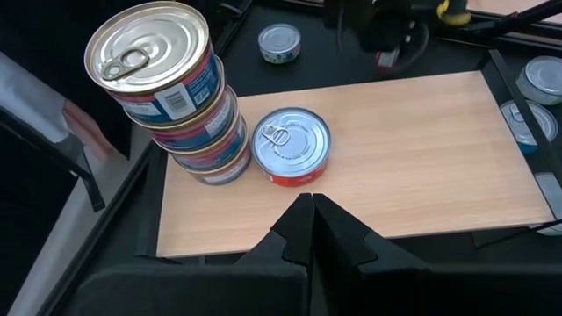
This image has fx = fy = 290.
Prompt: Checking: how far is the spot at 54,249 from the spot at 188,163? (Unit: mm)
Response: 1499 millimetres

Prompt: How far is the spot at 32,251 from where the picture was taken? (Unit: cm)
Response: 126.2 centimetres

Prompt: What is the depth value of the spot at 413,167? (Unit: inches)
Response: 12.3 inches

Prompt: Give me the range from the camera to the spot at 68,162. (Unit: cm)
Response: 135.4 centimetres

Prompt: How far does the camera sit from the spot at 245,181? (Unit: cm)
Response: 32.2 centimetres

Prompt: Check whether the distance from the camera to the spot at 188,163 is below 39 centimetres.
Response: yes

